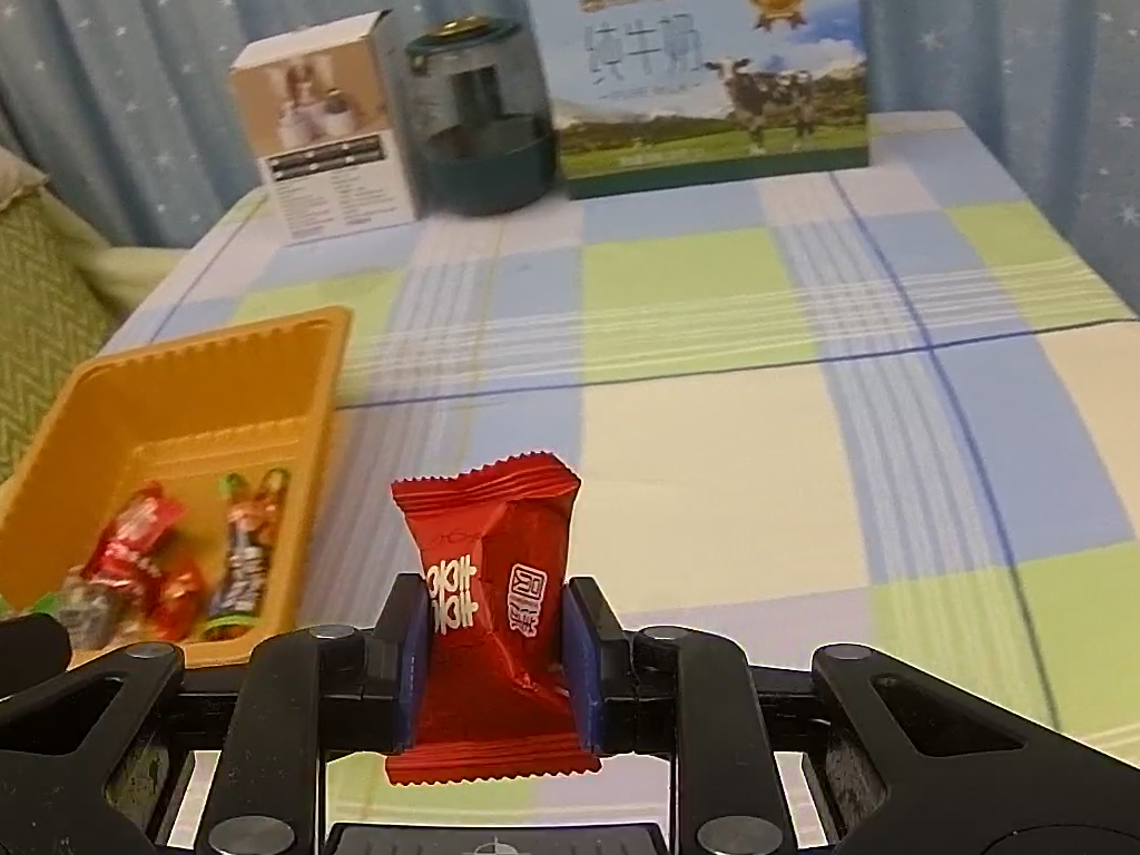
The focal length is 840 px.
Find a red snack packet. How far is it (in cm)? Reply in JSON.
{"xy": [490, 608], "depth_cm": 13.0}
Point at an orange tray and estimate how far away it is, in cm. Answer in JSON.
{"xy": [318, 394], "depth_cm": 46.0}
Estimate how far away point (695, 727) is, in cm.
7.6
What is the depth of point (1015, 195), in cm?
58.4
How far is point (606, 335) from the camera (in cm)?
55.2
